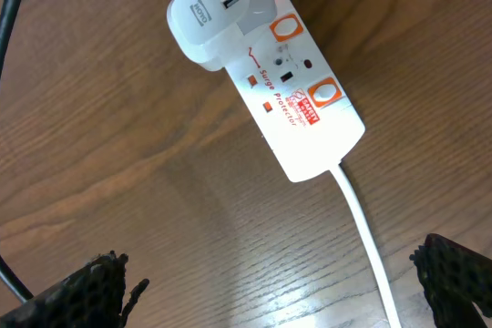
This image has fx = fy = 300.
> How far forward is the white adapter at (243, 35), measured from the fingertips along where the gripper points, in m?
0.131m
> Based on the hand-eye camera, up or down to aim at the white adapter at (243, 35)?
up
> Measure the sideways offset of the white adapter at (243, 35) from the jaws. Report lengths in m.
left 0.011m
